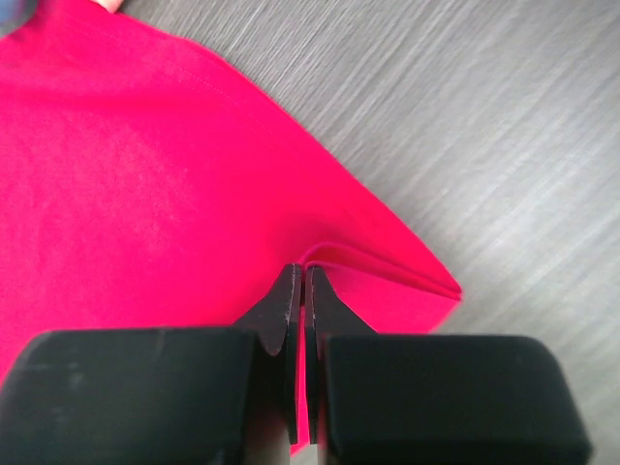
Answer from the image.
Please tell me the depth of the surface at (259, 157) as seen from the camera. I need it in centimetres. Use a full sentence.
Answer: Judging by eye, the surface at (259, 157) is 23.5 cm from the camera.
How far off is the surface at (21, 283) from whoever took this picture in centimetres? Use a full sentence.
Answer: From the lens, the surface at (21, 283) is about 29.1 cm away.
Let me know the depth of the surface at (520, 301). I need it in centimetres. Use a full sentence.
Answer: Seen from the camera, the surface at (520, 301) lies at a depth of 20.7 cm.
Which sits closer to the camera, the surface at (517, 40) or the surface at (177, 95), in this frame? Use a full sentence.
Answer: Of the surface at (517, 40) and the surface at (177, 95), the one in front from the camera's view is the surface at (517, 40).
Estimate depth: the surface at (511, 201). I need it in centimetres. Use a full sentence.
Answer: The camera sees the surface at (511, 201) at a depth of 20.4 cm.
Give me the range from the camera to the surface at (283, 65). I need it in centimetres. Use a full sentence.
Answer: The z-distance from the camera to the surface at (283, 65) is 22.8 cm.
